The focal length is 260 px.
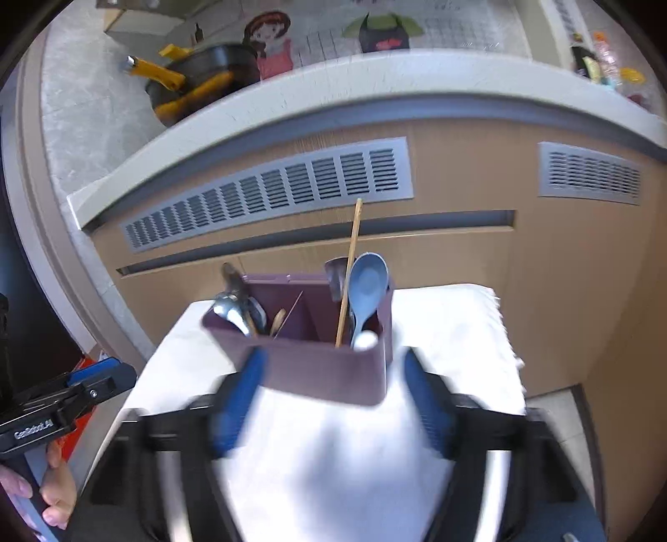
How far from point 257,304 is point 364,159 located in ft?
0.714

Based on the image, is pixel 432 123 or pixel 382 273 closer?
pixel 382 273

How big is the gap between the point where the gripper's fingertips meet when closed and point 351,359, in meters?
0.064

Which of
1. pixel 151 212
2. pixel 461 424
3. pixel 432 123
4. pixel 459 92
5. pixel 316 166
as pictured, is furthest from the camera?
pixel 151 212

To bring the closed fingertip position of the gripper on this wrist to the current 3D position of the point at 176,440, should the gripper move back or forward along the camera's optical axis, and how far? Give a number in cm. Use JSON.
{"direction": "back", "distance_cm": 6.9}

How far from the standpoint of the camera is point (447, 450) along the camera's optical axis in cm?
6.6

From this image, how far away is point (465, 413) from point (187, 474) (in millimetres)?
89

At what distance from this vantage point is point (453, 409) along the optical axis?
0.075m

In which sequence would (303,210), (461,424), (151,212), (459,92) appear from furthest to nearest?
(151,212), (303,210), (459,92), (461,424)

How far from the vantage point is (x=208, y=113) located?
256mm

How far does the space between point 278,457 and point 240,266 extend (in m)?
0.316

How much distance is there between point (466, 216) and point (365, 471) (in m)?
0.325

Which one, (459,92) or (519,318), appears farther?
(519,318)

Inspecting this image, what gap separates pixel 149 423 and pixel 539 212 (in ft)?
1.454

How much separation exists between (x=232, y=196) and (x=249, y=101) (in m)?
0.149

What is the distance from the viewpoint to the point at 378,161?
11.38 inches

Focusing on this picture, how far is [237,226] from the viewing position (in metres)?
0.377

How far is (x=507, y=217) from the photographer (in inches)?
11.51

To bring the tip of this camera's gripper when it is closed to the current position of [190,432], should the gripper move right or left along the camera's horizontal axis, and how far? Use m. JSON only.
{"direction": "left", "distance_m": 0.047}

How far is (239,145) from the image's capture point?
30.3 cm

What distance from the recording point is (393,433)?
206 millimetres

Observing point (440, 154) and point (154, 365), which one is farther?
point (154, 365)

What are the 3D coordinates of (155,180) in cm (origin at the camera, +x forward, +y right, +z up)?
(35.0, -31.4, 18.2)

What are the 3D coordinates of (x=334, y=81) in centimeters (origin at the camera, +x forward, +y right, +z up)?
(22.1, 0.3, 22.3)

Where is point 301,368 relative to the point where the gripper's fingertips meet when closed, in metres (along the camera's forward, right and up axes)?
(0.089, -0.028, -0.039)

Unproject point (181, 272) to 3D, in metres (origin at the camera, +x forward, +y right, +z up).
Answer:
(0.463, -0.310, 0.020)

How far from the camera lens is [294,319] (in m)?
0.249
